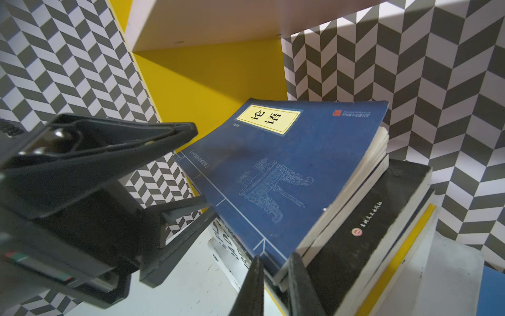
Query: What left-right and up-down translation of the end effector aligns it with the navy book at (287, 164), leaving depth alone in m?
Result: 0.024 m to the right, then 0.024 m up.
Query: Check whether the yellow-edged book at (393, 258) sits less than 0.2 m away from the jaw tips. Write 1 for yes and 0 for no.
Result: 1
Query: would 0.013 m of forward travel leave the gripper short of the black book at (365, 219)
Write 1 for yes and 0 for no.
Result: 1
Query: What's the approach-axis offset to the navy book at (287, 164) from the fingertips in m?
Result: 0.060 m.
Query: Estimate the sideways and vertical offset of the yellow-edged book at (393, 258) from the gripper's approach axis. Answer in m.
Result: 0.102 m to the right, then 0.032 m down.
